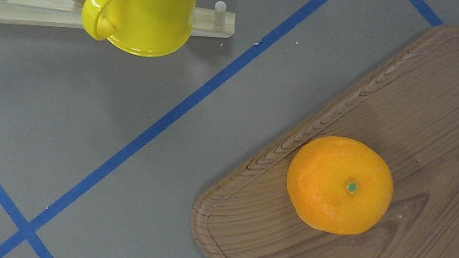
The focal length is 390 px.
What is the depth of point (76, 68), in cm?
35.6
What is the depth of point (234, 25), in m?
0.35
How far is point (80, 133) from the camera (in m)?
0.35
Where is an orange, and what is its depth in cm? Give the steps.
Position in the image: (341, 185)
Endpoints: (287, 185), (392, 185)
Size in the image = 392 - 287 = 105 px
Physical size ~ 7.4 cm
Depth = focal length * physical size / size in the image = 390 * 7.4 / 105 = 27.5 cm
